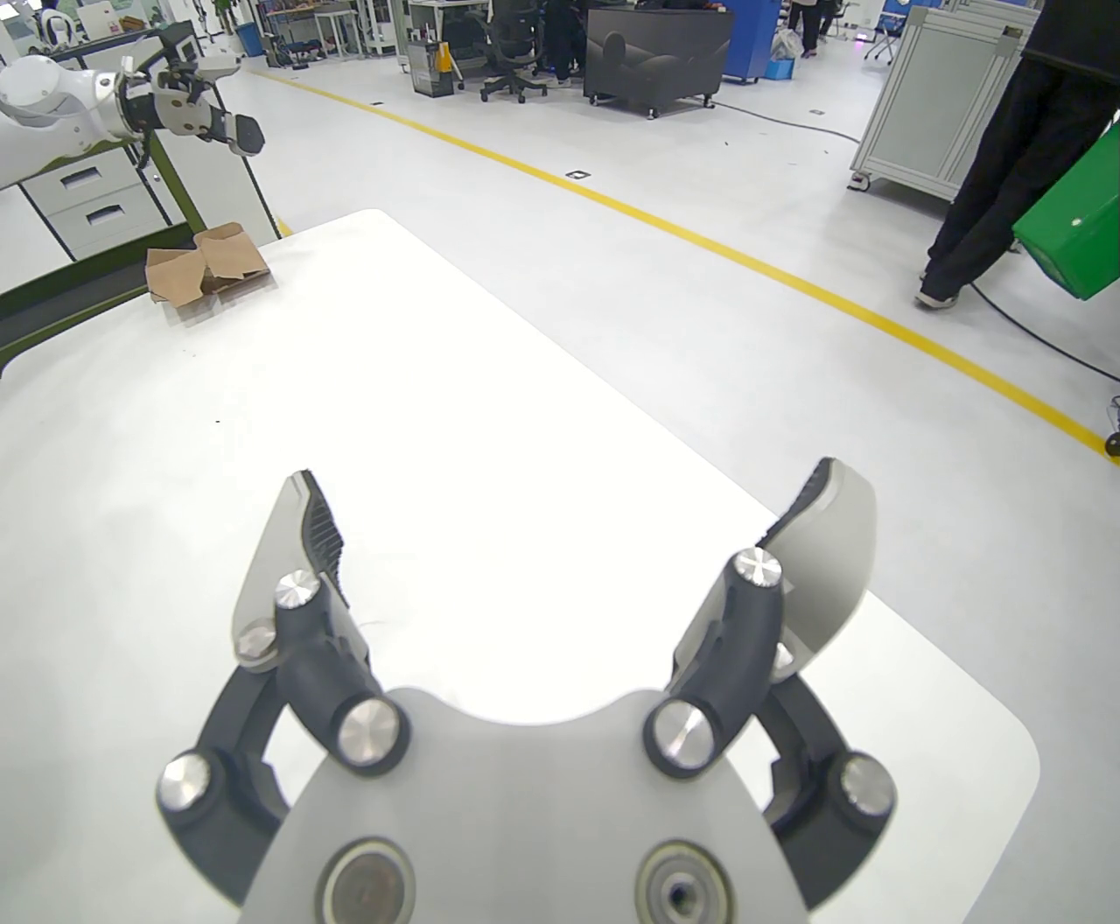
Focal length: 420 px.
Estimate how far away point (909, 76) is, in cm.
167.4
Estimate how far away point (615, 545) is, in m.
0.32
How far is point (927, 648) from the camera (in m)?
0.26
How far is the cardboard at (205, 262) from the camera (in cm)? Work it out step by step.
True span ≈ 13.9 cm
Edges: (148, 285), (254, 244)
Span in pixels = √((254 - 148)² + (285 - 244)²) = 114 px
Distance from the camera = focal length × true span / span in pixels = 420 × 13.9 / 114 = 51.2 cm
